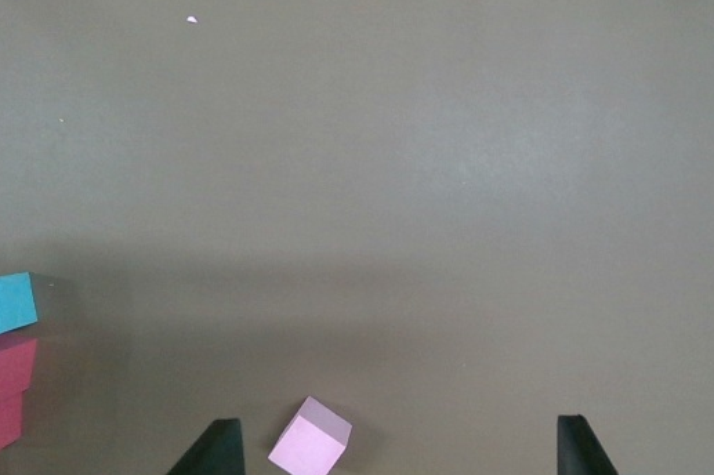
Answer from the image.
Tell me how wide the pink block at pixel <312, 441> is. 0.064 m
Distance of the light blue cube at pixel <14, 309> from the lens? 0.573 m
